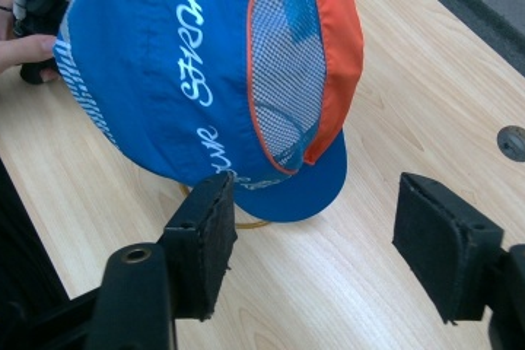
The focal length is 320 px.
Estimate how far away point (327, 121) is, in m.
0.19
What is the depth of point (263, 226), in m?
0.34
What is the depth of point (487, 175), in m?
0.37
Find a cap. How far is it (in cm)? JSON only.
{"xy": [212, 83], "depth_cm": 13.8}
